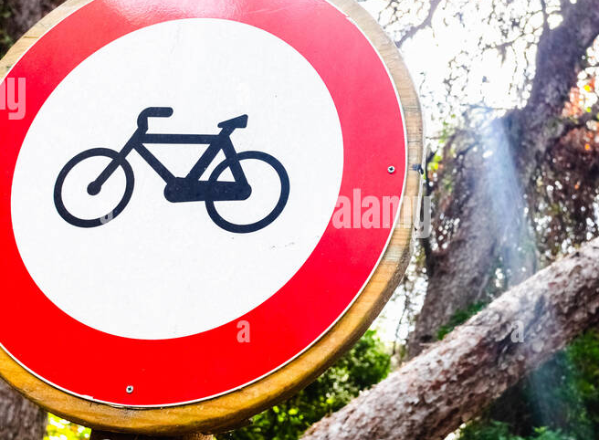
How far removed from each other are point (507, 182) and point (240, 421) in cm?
642

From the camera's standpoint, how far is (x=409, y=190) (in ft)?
3.58

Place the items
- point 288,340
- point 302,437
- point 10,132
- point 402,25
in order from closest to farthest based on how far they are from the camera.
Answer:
point 288,340 → point 10,132 → point 302,437 → point 402,25

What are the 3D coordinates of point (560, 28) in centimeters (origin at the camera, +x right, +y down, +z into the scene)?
(250, -184, 730)

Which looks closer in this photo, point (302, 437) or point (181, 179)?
point (181, 179)

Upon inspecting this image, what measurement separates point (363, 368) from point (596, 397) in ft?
7.69

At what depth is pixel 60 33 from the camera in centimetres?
134

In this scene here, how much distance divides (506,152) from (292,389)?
252 inches

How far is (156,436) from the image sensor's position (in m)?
1.10

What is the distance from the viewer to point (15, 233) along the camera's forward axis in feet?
3.93

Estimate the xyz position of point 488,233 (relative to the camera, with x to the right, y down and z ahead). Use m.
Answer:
(1.80, 0.13, 7.23)

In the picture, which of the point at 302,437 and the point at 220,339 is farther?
the point at 302,437

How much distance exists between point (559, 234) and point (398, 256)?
7.17 metres

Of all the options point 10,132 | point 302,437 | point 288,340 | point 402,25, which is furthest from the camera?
point 402,25

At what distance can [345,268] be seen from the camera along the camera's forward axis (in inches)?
42.3

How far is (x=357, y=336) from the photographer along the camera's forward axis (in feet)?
3.47

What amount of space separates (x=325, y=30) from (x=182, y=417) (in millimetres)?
623

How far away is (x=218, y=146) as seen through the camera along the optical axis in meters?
1.18

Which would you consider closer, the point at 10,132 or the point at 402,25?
the point at 10,132

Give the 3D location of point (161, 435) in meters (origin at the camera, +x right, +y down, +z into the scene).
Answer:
(-0.19, 0.30, 1.09)

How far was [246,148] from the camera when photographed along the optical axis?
1168 millimetres

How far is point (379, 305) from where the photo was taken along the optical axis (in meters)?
1.06

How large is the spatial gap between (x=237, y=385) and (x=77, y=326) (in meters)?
0.25
